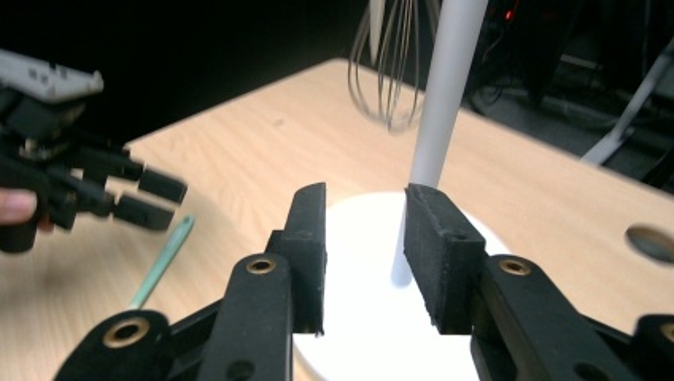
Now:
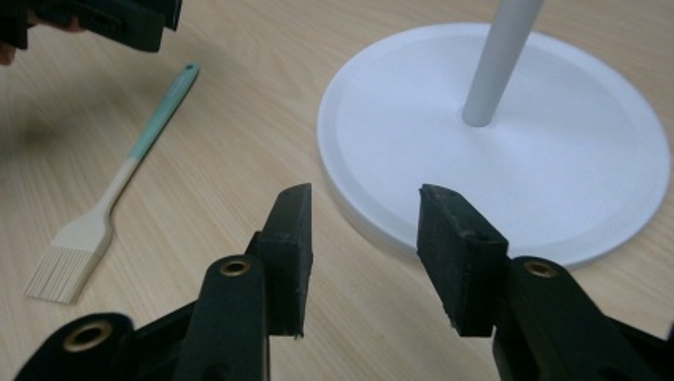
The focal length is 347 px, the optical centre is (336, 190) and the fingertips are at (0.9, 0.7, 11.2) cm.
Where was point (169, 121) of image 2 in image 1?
[168, 266]
